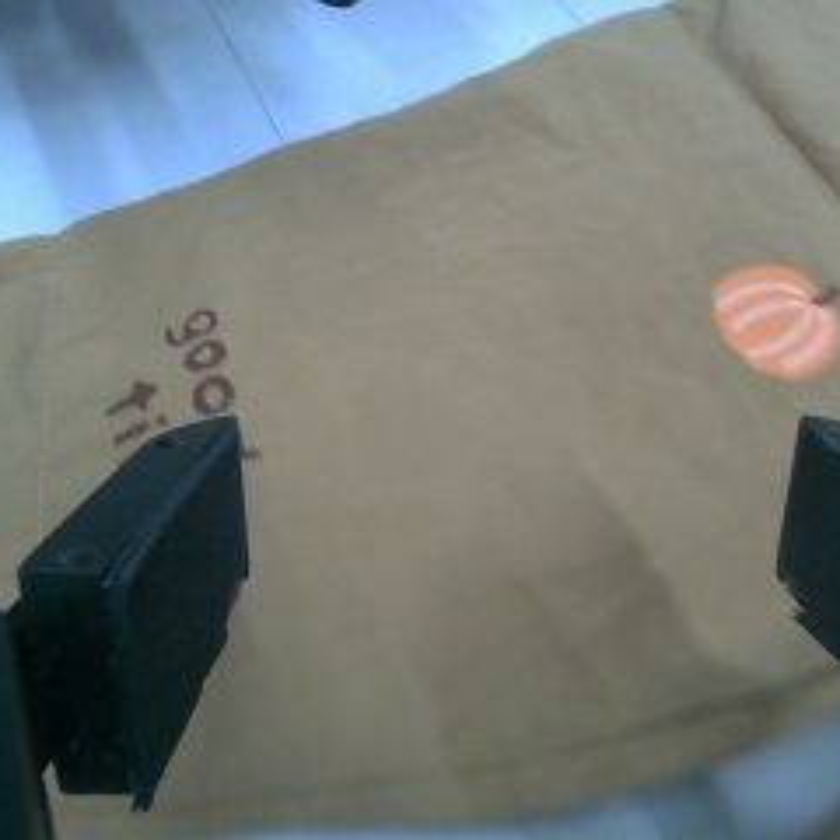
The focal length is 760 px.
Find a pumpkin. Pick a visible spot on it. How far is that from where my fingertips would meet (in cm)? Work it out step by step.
Where the fingertips would meet: pixel (503, 463), depth ≈ 11.2 cm
Pumpkin: pixel (775, 320), depth ≈ 16.2 cm
Forward = object depth - fingertip depth = 16.2 - 11.2 = 5.0 cm
Right of the fingertips ≈ 6.2 cm
Down from the fingertips ≈ -2.8 cm
Distance = sqrt(forward^2 + right^2 + down^2) = sqrt(5.0^2 + 6.2^2 + (-2.8)^2) = 8.4 cm
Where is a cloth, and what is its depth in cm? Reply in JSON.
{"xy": [491, 351], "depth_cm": 16.5}
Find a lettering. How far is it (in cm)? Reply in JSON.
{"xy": [218, 397], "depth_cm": 16.3}
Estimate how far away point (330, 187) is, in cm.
19.2
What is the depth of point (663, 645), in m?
0.132
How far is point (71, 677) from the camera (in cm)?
6.6
